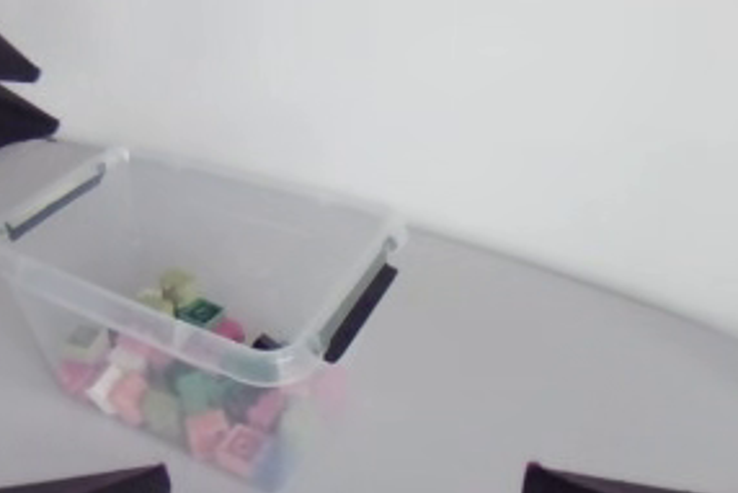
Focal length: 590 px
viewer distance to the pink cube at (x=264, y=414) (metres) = 0.353
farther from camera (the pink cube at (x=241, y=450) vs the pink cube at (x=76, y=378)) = pink cube at (x=76, y=378)
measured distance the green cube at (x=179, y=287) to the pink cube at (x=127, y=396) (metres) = 0.131
